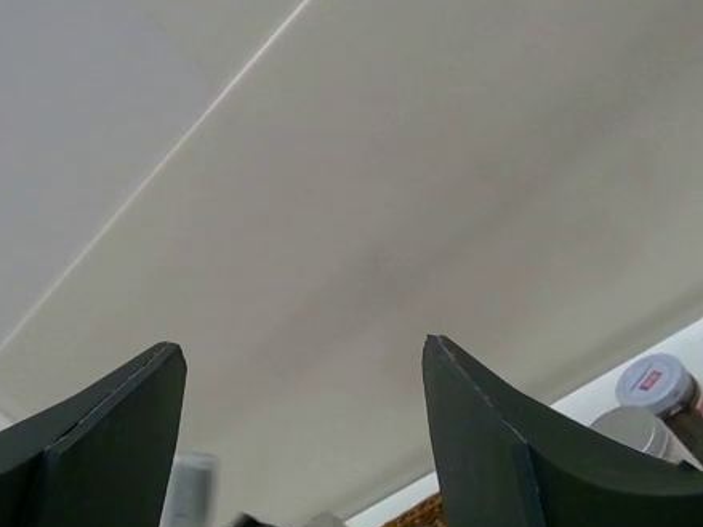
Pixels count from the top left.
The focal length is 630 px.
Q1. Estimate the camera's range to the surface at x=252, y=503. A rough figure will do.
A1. 39 inches

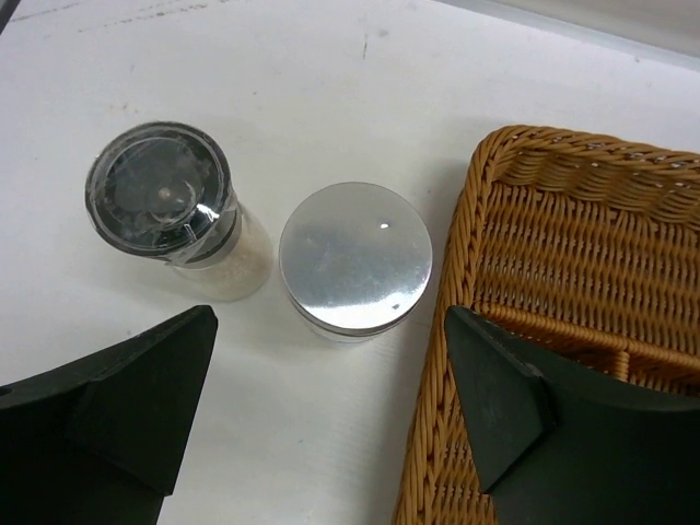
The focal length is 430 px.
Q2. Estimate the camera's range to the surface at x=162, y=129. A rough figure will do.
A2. 7 inches

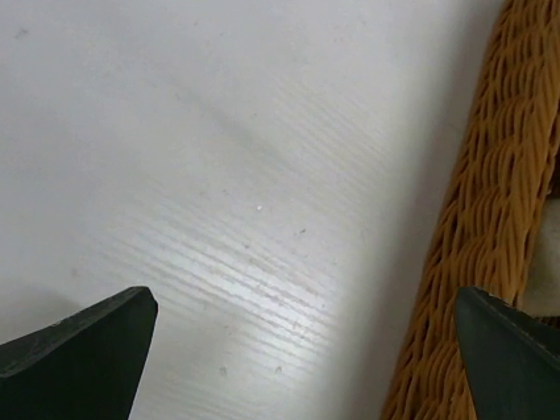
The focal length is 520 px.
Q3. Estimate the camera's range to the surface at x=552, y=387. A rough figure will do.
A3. 3 inches

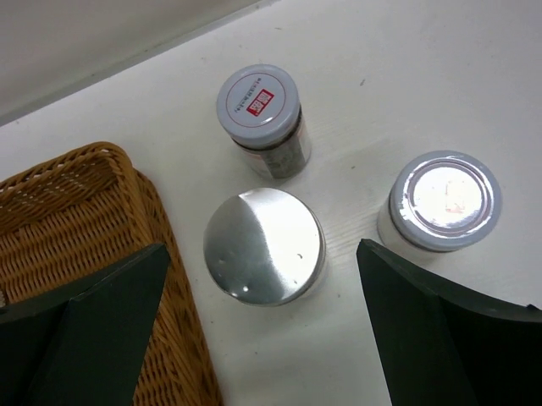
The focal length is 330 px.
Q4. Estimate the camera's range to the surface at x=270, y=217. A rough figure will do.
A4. 6 inches

